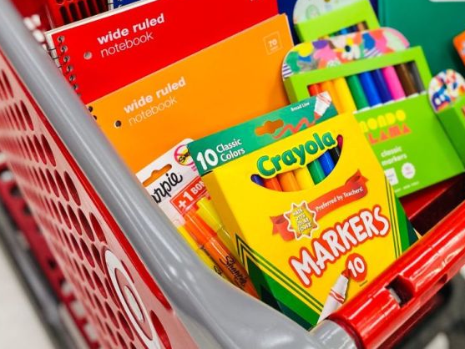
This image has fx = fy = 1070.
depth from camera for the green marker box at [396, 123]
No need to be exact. 1081 millimetres
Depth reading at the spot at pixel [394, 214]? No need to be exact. 962 millimetres
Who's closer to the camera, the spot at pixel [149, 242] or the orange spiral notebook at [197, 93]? the spot at pixel [149, 242]
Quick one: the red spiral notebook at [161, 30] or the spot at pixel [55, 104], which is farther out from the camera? the red spiral notebook at [161, 30]
